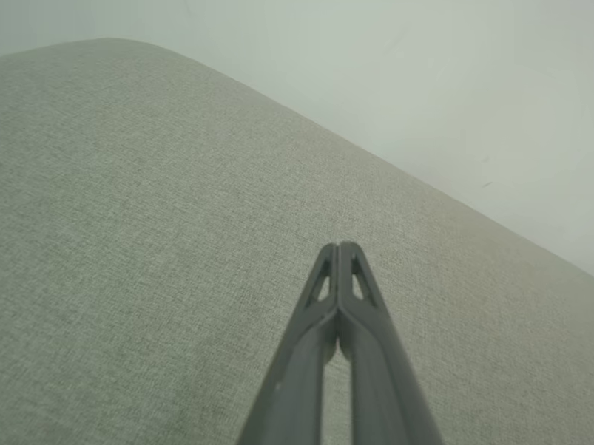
Is it the point at (302, 242) or the point at (291, 140) that's farther from the camera?
A. the point at (291, 140)
B. the point at (302, 242)
A
Check: the point at (54, 103) nearer than 70 centimetres to camera?
A. Yes
B. No
A
camera distance: the point at (456, 157) less than the point at (112, 378)?
A. No
B. Yes
A
Need depth of the point at (43, 1) from the camera.
A. 115 centimetres
B. 63 centimetres
C. 35 centimetres
B
Tell me how far it is between the point at (54, 103) and the point at (302, 242).
A. 21 centimetres
B. 179 centimetres
C. 43 centimetres
D. 88 centimetres
A
what's the real distance the point at (291, 140) to the point at (456, 157)
A. 37 centimetres
B. 5 centimetres
C. 19 centimetres
D. 9 centimetres
A
Camera distance of the point at (211, 440)?
A. 16 centimetres
B. 30 centimetres
A
